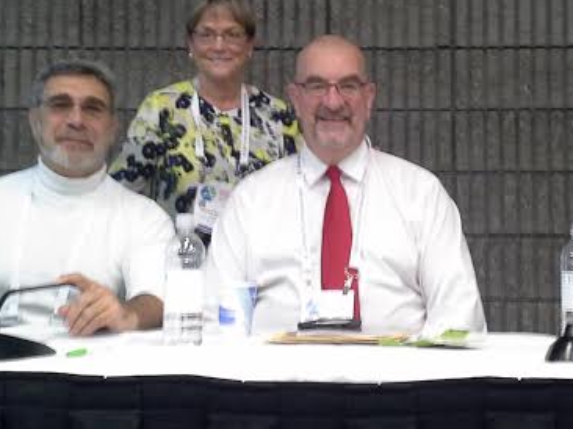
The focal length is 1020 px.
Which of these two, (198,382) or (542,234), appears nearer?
(198,382)

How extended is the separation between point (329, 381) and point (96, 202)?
1530mm

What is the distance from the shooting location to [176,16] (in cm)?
432

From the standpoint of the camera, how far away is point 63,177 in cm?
297

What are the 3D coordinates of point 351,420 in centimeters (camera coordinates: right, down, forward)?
(10, 31, 153)

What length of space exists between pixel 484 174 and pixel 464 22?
0.64m

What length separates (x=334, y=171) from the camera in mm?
2932

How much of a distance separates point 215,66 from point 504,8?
4.74 ft

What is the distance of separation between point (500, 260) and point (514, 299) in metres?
0.17

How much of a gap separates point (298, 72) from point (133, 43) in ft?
5.13

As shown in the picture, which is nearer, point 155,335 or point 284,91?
point 155,335

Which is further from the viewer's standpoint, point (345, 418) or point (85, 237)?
point (85, 237)

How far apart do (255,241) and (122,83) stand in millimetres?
1716

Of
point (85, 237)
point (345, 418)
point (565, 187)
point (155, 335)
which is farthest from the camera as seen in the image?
point (565, 187)

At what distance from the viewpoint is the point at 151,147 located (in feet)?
11.2

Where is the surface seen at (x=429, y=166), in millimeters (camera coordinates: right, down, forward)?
(590, -197, 4185)

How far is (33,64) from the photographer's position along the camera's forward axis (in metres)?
4.38

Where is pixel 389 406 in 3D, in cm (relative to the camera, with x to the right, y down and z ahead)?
(15, 29, 153)

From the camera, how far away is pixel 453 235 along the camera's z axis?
2.85 m

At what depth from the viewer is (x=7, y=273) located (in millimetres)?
2862

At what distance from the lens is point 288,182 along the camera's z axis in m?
2.97

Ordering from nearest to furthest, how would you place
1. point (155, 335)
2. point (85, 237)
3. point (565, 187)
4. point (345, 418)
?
point (345, 418), point (155, 335), point (85, 237), point (565, 187)

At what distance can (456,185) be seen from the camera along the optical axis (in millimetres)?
4201
